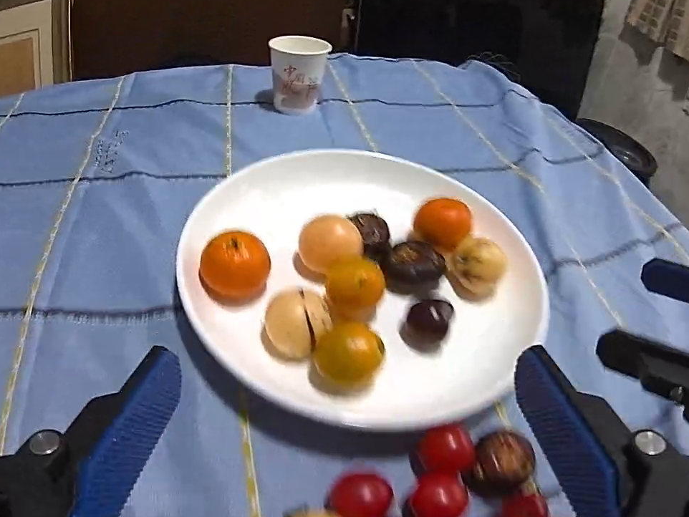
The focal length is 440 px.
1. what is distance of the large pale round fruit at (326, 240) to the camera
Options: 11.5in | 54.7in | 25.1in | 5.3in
11.5in
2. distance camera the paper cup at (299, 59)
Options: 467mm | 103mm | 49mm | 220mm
467mm
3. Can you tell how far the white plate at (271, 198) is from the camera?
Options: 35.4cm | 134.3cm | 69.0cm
35.4cm
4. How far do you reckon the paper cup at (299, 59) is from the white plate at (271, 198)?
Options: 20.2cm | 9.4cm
20.2cm
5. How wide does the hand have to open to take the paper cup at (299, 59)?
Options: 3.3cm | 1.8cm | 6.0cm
6.0cm
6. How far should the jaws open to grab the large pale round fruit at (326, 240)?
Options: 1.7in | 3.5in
1.7in
